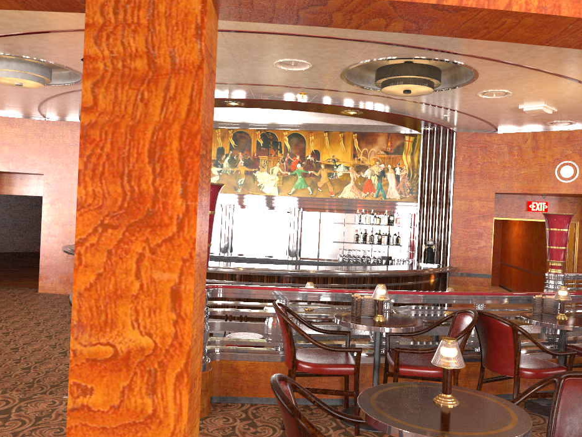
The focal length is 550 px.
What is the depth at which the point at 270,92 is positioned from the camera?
26.5ft

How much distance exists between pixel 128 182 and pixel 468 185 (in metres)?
9.56

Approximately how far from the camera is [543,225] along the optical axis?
12877 millimetres

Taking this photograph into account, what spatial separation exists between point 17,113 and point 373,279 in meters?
7.76

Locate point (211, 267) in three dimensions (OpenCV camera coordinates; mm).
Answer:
(-1163, 714, 8074)

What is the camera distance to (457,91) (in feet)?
24.3

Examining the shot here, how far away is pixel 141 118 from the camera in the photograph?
157 cm

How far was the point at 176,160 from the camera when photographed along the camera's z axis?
1.57 meters

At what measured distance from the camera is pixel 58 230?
1144 cm

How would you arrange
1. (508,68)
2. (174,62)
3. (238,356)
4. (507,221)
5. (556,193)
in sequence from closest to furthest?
(174,62) < (238,356) < (508,68) < (556,193) < (507,221)

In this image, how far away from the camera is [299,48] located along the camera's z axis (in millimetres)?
5881

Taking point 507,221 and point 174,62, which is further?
point 507,221

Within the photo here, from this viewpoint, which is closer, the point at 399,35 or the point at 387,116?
the point at 399,35

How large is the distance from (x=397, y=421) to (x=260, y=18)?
144cm

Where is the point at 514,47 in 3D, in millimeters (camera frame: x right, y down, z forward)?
(2223, -1700, 5471)

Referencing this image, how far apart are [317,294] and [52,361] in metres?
3.89

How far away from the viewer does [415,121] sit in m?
9.41

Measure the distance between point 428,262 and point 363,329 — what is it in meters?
6.96

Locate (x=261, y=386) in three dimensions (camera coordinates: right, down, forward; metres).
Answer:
(-0.22, 1.27, 4.16)

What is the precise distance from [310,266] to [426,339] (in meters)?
2.13

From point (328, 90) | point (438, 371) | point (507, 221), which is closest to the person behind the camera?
point (438, 371)

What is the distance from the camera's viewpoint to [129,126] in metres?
1.56

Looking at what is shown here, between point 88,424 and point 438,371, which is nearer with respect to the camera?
point 88,424
